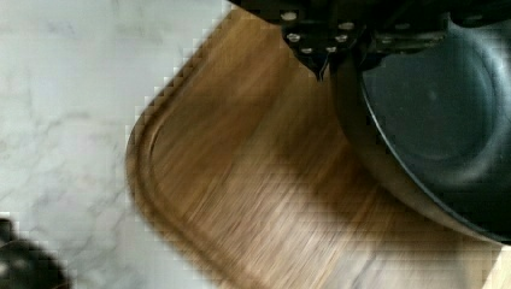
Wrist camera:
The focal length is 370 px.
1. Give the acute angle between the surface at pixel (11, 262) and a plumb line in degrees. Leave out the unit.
68
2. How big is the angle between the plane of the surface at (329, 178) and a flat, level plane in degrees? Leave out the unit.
1
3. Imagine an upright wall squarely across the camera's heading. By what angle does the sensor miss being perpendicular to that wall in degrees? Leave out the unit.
17
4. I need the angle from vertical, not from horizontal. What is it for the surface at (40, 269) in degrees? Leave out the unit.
42
